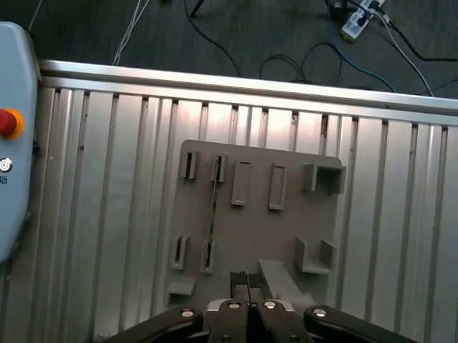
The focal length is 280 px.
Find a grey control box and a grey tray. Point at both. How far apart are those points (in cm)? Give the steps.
Grey control box: pixel (11, 143), depth ≈ 33.3 cm
Grey tray: pixel (286, 236), depth ≈ 36.0 cm
Offset across the image ≈ 35.2 cm
Depth offset = 36.0 - 33.3 = 2.7 cm
Straight-line distance = sqrt(offset across the image^2 + depth offset^2) = sqrt(35.2^2 + 2.7^2) = 35.3 cm
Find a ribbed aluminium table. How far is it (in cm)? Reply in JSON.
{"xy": [108, 215], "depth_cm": 37.0}
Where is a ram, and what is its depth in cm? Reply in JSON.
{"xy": [213, 207], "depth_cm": 35.3}
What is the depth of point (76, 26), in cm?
121.4
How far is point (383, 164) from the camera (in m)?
0.372
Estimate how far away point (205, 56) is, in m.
1.205
